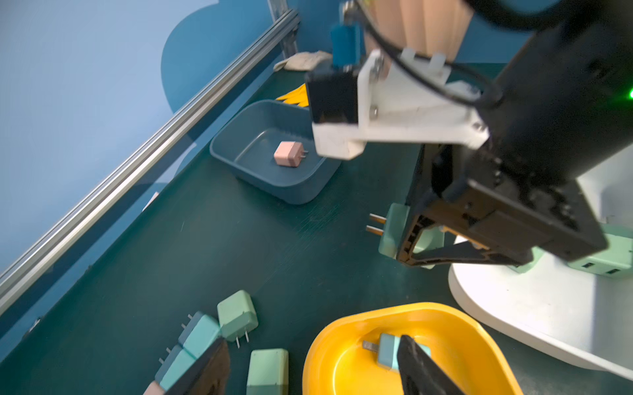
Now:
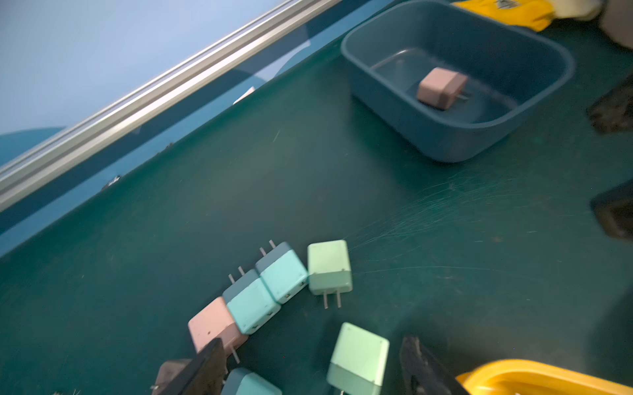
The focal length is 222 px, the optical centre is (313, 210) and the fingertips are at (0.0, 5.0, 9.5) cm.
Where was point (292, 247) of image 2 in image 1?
[205, 312]
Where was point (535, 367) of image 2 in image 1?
[344, 319]
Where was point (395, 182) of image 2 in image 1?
[275, 229]
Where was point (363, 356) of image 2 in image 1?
[267, 369]
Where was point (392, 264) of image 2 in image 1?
[283, 291]
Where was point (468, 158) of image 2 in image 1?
[315, 196]
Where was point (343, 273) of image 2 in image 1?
[245, 315]
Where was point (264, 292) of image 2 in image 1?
[188, 359]
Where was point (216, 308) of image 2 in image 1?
[151, 391]
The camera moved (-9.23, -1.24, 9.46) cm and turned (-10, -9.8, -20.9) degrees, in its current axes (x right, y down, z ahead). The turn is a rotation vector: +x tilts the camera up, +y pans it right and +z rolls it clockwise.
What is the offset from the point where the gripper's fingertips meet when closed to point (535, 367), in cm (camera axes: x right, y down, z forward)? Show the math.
In image 1: (344, 319)
Lens distortion: small
Without the rotation = (344, 319) rotated by (10, 9.8, 20.9) degrees = (347, 287)
Parallax in x = 347 - 535 = -188 px
Pixels from centre = 347 - 313 = 34 px
Depth = (focal length × move right - pixels from centre × move ahead) / parallax = (222 × (-9.23) - 34 × 9.46) / (-188) = (-2049.06 - 321.64) / (-188) = -2370.7 / (-188) = 12.6 cm
Right of the camera ≈ 12.8 cm
Down from the camera ≈ 8.4 cm
From the fingertips = (right, down, depth) - fingertips = (12.8, 8.4, 12.6) - (0.0, 5.0, 9.5) = (12.8, 3.4, 3.1) cm
If I closed now, would that point be between the fingertips? no
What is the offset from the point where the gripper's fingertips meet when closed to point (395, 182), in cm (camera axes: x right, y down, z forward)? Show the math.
In image 1: (275, 229)
Lens distortion: small
Without the rotation = (275, 229) rotated by (10, 9.8, 20.9) degrees = (315, 183)
Parallax in x = 315 - 395 = -80 px
Pixels from centre = 315 - 313 = 2 px
Depth = (focal length × move right - pixels from centre × move ahead) / parallax = (222 × (-9.23) - 2 × 9.46) / (-80) = (-2049.06 - 18.92) / (-80) = -2067.98 / (-80) = 25.8 cm
Right of the camera ≈ 9.6 cm
Down from the camera ≈ -3.1 cm
From the fingertips = (right, down, depth) - fingertips = (9.6, -3.1, 25.8) - (0.0, 5.0, 9.5) = (9.6, -8.1, 16.3) cm
If I closed now, would that point be between the fingertips? no
